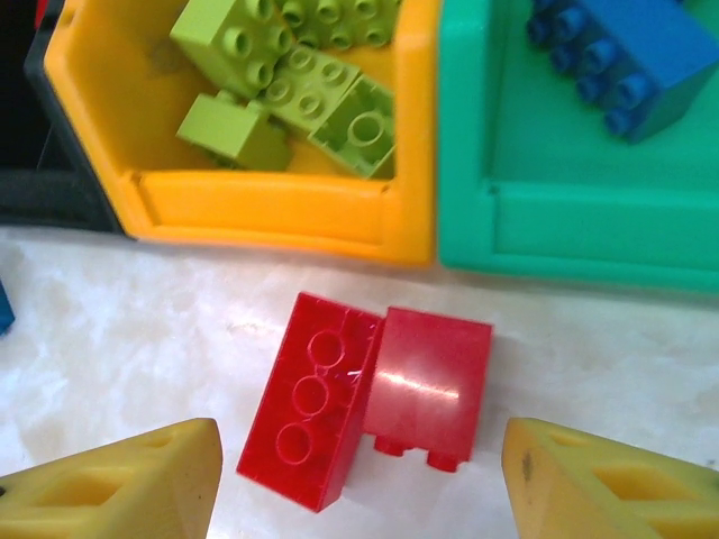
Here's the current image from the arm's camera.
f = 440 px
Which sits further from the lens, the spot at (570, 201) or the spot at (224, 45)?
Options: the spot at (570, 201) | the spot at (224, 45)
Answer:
the spot at (224, 45)
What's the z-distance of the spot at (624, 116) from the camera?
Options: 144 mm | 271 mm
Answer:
144 mm
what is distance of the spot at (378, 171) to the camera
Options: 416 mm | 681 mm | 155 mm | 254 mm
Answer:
155 mm
